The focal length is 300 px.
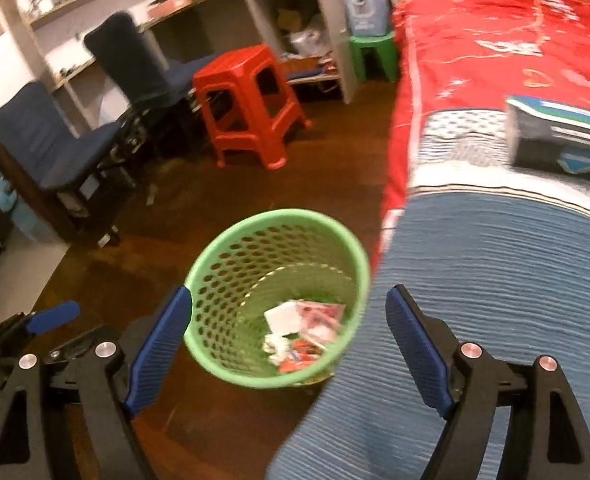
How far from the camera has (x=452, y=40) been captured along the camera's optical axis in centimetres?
52.2

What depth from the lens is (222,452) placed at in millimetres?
621

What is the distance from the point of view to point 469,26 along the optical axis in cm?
57.5

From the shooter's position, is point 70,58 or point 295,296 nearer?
point 295,296

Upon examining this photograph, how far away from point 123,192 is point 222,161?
27.18 inches

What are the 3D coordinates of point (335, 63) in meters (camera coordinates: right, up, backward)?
(0.213, 0.881, -1.317)

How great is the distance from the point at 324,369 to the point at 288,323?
248 millimetres

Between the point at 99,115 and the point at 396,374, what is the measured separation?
1.91 meters

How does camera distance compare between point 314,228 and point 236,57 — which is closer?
point 314,228

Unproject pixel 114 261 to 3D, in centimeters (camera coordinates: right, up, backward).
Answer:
(-81.7, -11.8, -118.4)

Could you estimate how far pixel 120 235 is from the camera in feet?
4.23

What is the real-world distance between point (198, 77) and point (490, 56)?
1053 mm

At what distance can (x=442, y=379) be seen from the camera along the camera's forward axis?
6.6 centimetres

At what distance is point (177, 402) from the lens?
736 millimetres

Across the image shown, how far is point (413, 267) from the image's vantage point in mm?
262

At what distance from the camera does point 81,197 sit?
103.7cm

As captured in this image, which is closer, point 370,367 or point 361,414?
point 361,414
